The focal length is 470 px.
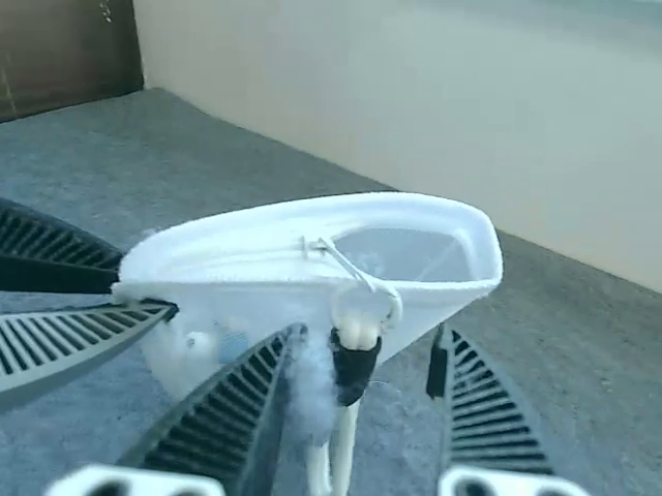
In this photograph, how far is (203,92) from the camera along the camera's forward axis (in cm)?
68.0

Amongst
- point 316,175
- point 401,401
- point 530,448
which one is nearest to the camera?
point 530,448

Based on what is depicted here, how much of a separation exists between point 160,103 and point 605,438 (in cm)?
70.2

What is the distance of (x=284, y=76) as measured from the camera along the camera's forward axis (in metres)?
0.587

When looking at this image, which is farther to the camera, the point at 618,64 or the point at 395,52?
the point at 395,52

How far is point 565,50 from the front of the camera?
1.331 feet

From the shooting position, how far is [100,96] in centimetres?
71.9

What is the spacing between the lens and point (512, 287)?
1.479 ft

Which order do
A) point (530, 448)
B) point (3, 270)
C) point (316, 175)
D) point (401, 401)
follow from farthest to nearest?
point (316, 175), point (401, 401), point (3, 270), point (530, 448)

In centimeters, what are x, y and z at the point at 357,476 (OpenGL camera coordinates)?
(0.8, -13.8, -28.2)

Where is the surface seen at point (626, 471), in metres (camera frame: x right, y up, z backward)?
(0.187, -0.148, -0.308)

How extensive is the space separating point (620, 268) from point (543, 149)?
14.7 centimetres

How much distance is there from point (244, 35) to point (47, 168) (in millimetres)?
281

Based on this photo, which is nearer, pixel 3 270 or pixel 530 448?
pixel 530 448

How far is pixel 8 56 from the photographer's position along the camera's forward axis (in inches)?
23.23

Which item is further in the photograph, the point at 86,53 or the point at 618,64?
the point at 86,53

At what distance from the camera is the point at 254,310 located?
15.7 cm

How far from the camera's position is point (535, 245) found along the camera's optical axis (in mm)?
515

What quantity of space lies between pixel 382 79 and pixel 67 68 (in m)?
0.458

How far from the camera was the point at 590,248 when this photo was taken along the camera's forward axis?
0.485m

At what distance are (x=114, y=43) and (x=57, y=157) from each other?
0.806 ft

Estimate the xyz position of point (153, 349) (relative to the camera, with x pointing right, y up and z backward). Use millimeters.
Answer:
(-69, -37, -169)

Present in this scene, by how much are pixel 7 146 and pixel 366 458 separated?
555mm
